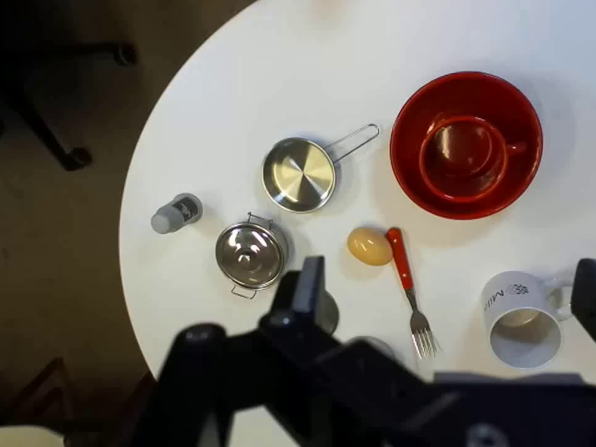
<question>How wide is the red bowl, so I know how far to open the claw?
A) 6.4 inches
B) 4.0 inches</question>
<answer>A) 6.4 inches</answer>
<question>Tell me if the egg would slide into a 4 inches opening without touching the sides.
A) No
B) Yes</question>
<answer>B) Yes</answer>
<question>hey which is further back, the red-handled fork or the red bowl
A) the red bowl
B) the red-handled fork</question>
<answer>B) the red-handled fork</answer>
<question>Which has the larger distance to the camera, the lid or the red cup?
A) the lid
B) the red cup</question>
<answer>A) the lid</answer>
